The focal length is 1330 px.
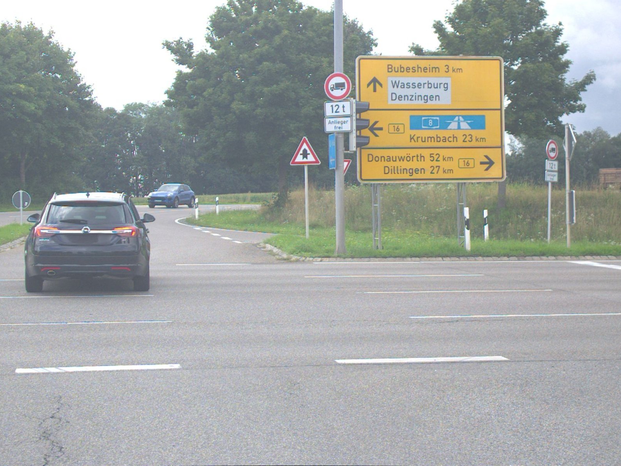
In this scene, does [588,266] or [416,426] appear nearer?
[416,426]

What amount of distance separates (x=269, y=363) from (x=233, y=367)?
16.7 inches

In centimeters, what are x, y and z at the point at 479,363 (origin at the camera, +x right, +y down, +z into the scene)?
(151, 116, 1194)

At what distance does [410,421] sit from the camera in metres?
9.03

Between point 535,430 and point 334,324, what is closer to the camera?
point 535,430

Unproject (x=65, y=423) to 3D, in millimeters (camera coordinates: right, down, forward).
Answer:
(-1675, 1289, 9060)

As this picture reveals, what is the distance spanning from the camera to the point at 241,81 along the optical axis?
5823cm

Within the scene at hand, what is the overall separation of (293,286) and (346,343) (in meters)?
6.99

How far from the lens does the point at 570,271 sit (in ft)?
79.0

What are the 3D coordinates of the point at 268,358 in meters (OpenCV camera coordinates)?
(-0.38, 1.15, 12.26)

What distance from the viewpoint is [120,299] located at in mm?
17925

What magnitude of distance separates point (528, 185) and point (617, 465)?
152 feet

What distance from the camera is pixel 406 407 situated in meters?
9.81

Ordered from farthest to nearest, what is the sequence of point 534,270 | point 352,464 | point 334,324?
point 534,270 > point 334,324 > point 352,464

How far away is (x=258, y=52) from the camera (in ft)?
191

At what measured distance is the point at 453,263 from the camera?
87.0 feet

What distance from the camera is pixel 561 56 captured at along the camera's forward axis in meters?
46.9

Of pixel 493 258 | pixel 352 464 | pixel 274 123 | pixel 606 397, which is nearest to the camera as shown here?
pixel 352 464

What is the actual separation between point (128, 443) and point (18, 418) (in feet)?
4.00

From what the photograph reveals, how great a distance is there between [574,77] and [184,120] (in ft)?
72.5

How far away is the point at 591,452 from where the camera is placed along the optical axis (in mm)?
8139

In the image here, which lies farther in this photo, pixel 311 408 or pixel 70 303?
pixel 70 303

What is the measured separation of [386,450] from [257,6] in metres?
53.5
